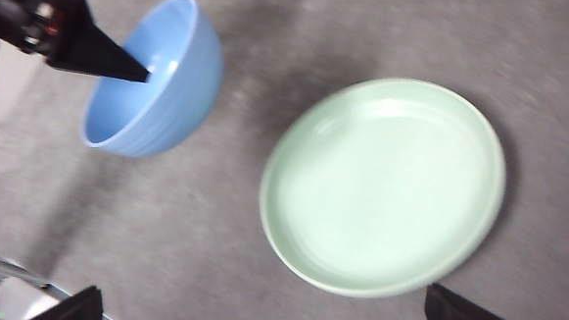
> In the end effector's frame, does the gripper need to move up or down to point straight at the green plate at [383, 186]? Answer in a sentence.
For pointing at the green plate at [383, 186], the required vertical shift in the gripper's frame is down.
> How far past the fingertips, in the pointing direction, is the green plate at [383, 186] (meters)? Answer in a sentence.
The forward offset of the green plate at [383, 186] from the gripper's fingertips along the gripper's pointing direction is 0.257m.
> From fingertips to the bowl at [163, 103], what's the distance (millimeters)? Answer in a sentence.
From the fingertips, the distance to the bowl at [163, 103] comes to 213mm.
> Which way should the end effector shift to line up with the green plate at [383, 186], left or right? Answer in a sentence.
In this image, the green plate at [383, 186] sits on the gripper's right.
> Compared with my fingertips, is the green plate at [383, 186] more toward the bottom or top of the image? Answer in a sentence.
The green plate at [383, 186] is closer to the top edge than the fingertips.
